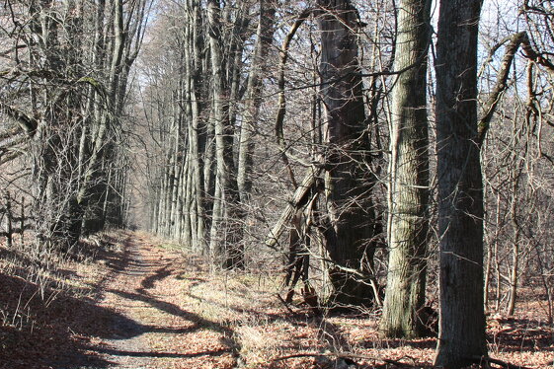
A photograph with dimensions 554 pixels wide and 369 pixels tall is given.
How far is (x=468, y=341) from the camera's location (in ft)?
24.8

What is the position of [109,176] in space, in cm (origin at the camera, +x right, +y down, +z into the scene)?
(-499, -23, 1989)

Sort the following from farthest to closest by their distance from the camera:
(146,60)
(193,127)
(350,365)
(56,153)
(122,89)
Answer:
(146,60) → (122,89) → (193,127) → (56,153) → (350,365)

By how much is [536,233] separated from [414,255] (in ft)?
10.1

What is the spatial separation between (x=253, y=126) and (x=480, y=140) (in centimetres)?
559

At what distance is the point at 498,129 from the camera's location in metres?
11.8

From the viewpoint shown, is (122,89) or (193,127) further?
(122,89)

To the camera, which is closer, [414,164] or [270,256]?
[414,164]

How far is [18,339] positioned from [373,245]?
18.7 ft

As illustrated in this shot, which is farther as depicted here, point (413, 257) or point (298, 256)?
point (298, 256)

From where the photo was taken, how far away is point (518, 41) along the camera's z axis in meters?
7.93

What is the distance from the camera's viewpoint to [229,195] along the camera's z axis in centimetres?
1734

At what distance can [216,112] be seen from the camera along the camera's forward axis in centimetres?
1554

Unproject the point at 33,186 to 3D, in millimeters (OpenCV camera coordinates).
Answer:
(-5134, 74, 13854)

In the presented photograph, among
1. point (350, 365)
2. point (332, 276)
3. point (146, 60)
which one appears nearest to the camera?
point (350, 365)

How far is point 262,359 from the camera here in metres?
8.54

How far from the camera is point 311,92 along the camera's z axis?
11532 mm

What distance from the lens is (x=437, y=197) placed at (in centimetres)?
784

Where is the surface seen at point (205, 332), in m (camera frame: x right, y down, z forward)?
(-1.14, 2.30, 10.84)

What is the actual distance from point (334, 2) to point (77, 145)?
10.6m

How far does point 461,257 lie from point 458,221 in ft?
1.20

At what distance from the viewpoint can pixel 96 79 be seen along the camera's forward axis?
1571cm

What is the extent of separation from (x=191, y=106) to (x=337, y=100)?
11533 millimetres
